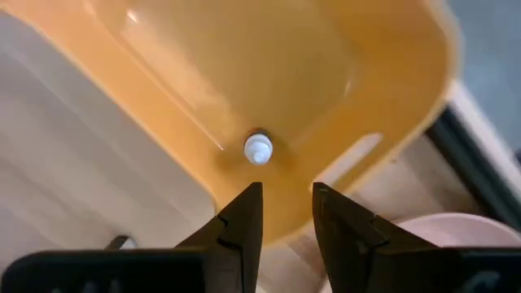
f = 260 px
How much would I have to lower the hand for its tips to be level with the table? 4 inches
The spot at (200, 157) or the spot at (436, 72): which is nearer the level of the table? The spot at (200, 157)
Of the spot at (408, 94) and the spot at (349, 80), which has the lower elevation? The spot at (349, 80)
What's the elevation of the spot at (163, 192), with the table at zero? 0 inches
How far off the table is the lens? 8 inches
